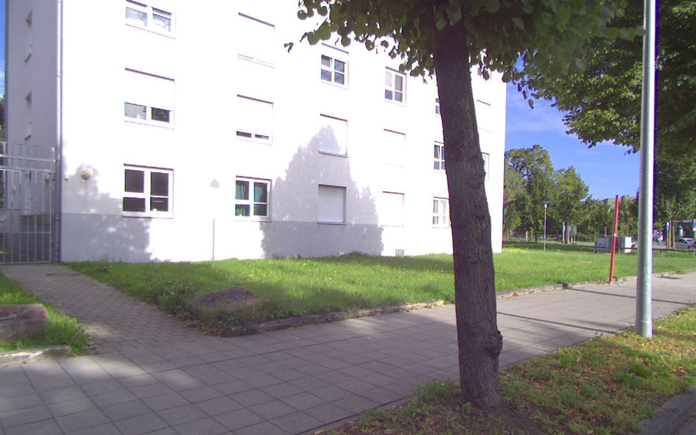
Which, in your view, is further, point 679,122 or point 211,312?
point 679,122

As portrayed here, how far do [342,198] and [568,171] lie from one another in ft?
197

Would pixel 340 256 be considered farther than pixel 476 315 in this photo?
Yes

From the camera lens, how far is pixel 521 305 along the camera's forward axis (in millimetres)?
9274

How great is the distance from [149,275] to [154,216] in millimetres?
4508

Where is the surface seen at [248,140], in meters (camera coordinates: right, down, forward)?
(-3.49, -2.57, 16.41)

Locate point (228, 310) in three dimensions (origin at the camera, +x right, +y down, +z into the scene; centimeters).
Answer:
(-160, 120, 620)

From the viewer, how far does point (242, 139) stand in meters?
16.3

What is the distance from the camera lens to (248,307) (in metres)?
6.24

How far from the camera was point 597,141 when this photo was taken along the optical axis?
433 inches

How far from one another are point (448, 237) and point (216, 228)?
13.2 meters

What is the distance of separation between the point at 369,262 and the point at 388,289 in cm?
588

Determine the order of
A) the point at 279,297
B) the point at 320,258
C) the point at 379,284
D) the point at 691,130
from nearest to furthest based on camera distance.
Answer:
the point at 279,297 → the point at 379,284 → the point at 691,130 → the point at 320,258

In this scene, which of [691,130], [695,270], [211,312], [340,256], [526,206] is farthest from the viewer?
[526,206]

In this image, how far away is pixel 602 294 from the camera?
11.5 m

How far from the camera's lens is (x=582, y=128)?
10682 mm

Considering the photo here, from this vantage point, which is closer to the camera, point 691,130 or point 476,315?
point 476,315

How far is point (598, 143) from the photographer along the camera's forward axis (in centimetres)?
1103

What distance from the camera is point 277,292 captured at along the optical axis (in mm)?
8211

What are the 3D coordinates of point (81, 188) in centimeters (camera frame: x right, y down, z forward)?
(-738, -77, 1269)

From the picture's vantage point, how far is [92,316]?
250 inches

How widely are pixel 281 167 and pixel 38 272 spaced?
8820mm

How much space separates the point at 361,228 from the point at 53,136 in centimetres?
1177
